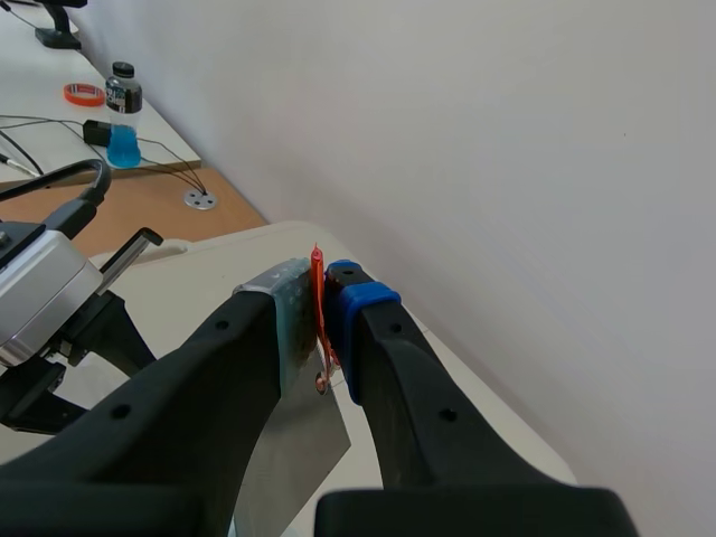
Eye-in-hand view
How far off is the point at 354,337 from whoever took this picture? Measure in inches. Answer: 4.0
How far are the point at 354,337 and the dark bottle near 124,86 from each other? Measure in inches. Answer: 39.2
Can you see whether the point at 82,121 or the dark bottle near 124,86 is farther from the camera? Answer: point at 82,121
Let me know the depth of the point at 603,142. Measure in inches. Answer: 20.6
What's the distance from my viewpoint to the point at 564,134? Measure in inches. Answer: 21.6
distance the point at 665,403 and the point at 82,121
Measure in inches. Answer: 51.8
If I'm looking through this camera, how far away is the point at 624,239? Measure in inches. Answer: 21.1
